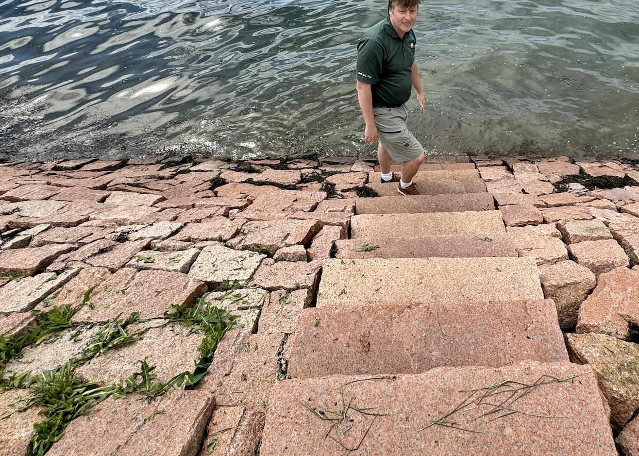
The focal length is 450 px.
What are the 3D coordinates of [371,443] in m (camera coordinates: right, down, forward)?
(0.16, 0.68, 1.44)

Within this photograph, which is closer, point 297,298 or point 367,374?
point 367,374

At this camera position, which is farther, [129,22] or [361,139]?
[129,22]

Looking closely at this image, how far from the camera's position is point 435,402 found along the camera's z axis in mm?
1531

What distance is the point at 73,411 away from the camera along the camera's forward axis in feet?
5.99

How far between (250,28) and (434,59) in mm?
4496

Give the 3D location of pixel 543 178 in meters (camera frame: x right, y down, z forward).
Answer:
(2.29, -0.51, 4.71)

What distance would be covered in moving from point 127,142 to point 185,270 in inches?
201

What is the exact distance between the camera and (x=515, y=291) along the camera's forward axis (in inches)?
87.6

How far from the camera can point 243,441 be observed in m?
1.68

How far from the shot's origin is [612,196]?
391 cm

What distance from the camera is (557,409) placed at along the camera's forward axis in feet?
4.87

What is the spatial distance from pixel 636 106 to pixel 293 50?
6.13m

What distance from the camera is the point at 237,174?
5226mm

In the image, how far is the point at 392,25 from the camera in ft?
12.3

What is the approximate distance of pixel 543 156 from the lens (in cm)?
602

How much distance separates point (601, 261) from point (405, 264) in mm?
1104

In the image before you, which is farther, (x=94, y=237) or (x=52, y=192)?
(x=52, y=192)

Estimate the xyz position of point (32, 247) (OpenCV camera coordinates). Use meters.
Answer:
(-2.16, 0.15, 3.33)

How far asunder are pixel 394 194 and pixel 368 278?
2388 mm

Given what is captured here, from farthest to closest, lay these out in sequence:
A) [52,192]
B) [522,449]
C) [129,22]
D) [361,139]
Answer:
1. [129,22]
2. [361,139]
3. [52,192]
4. [522,449]

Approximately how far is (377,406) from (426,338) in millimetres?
477

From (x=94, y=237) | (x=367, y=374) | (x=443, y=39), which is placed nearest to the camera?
(x=367, y=374)
